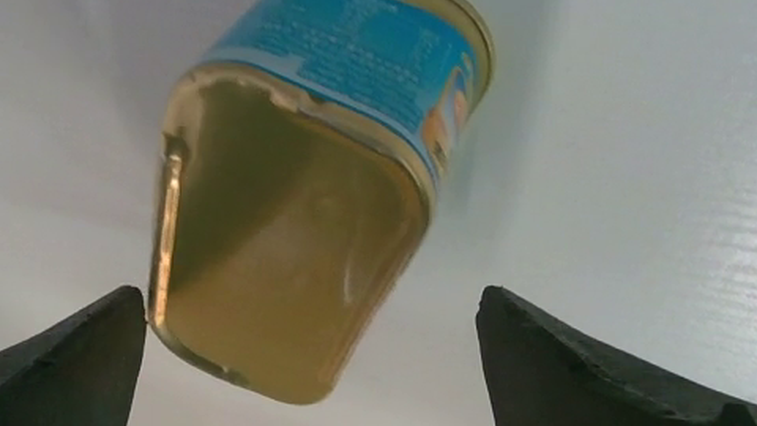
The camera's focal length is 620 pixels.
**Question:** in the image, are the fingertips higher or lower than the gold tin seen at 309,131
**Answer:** Lower.

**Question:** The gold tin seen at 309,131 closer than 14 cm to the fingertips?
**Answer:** Yes.

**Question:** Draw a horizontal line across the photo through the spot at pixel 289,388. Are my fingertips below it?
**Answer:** No.

